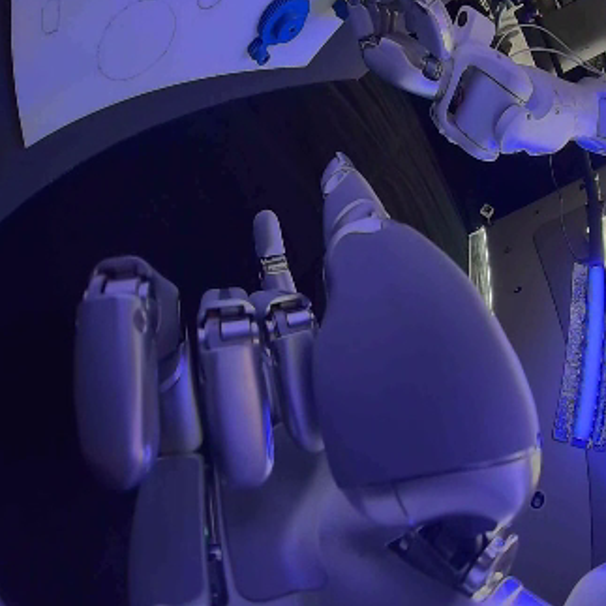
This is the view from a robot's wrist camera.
At what distance from the camera does the point at [175, 32] appear? Roughly is fine.
139 millimeters

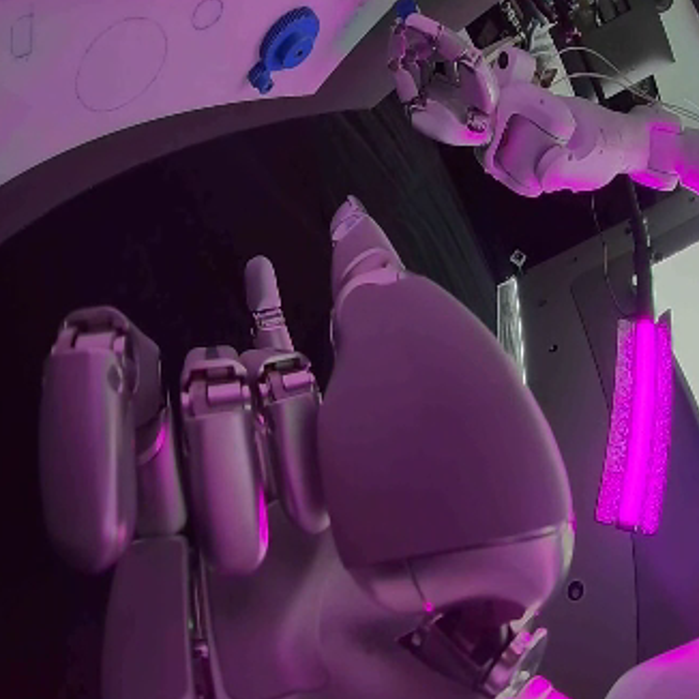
At what distance from the camera does the point at [209, 65] appear? Roughly is fine.
167 millimeters

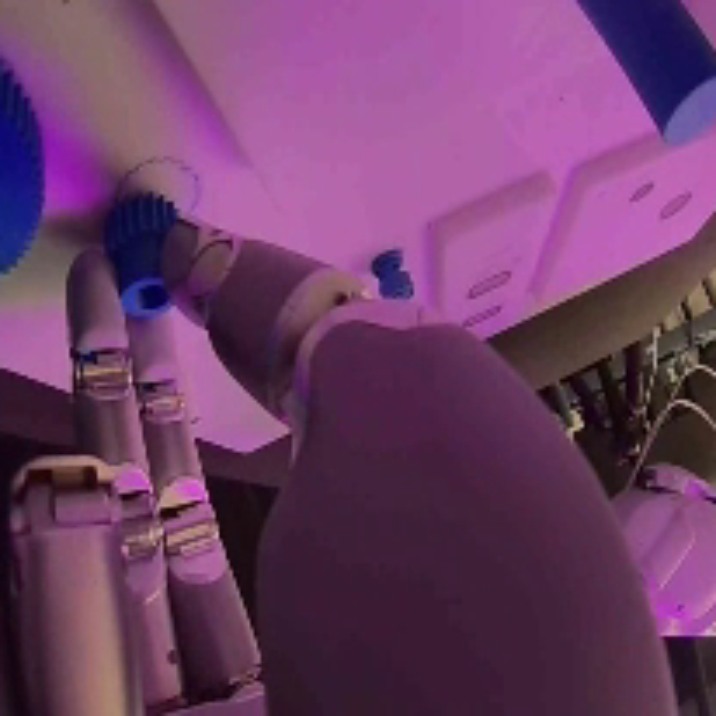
At what distance from the camera does the point at [599, 154] appear? Roughly is fine.
179 millimeters

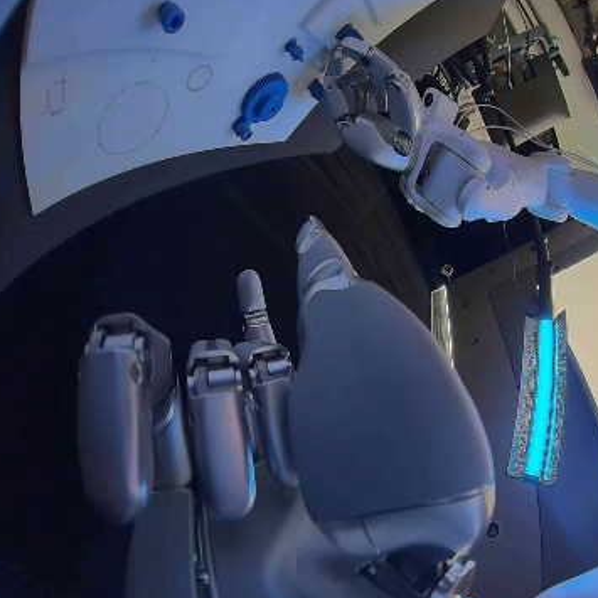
At what distance from the camera does the point at [295, 138] appear? Roughly is fine.
438 millimeters

